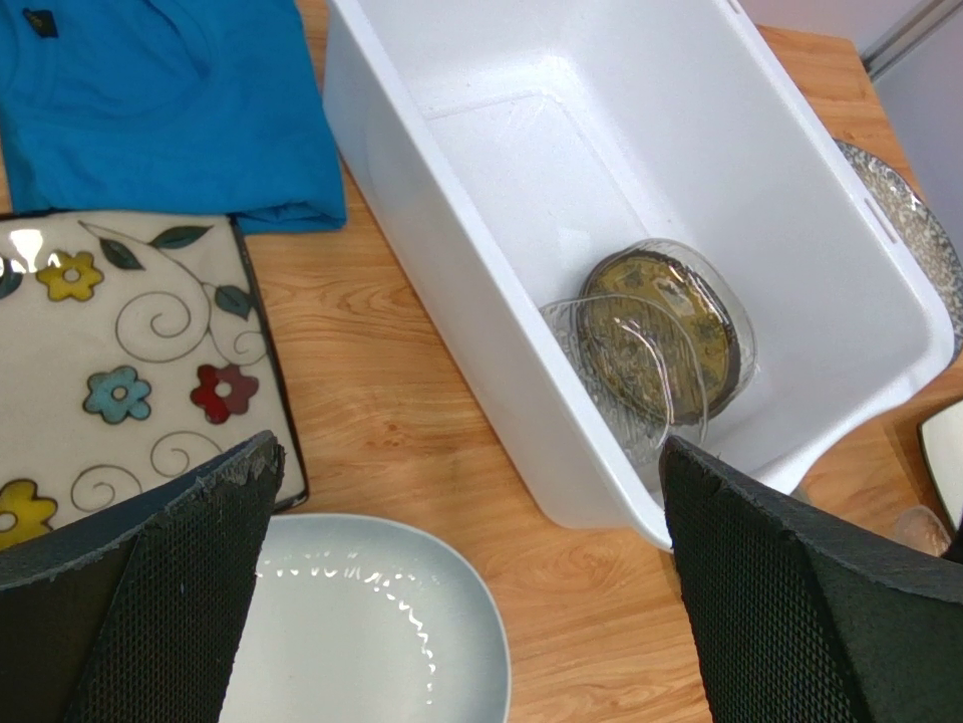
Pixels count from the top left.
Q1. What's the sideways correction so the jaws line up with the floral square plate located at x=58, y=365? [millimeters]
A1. From here, 242 millimeters to the left.

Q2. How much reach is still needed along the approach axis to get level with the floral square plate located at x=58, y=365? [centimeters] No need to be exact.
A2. 16 centimeters or so.

